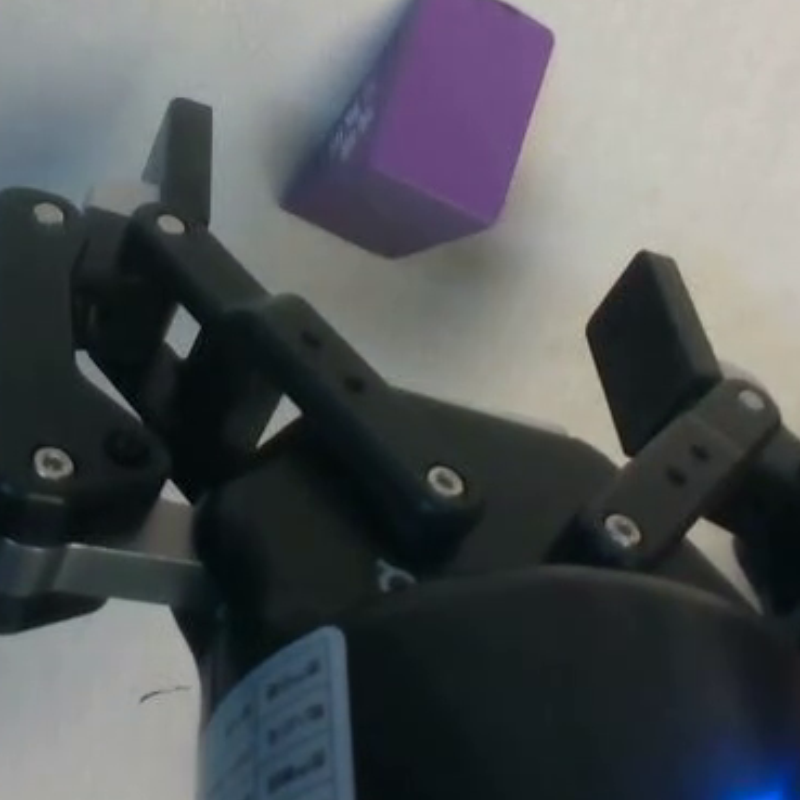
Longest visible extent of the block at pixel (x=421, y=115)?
It's about 56 mm long.
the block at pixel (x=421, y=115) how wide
About 35 mm.
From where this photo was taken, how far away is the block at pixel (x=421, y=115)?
Roughly 240 mm from the viewpoint.
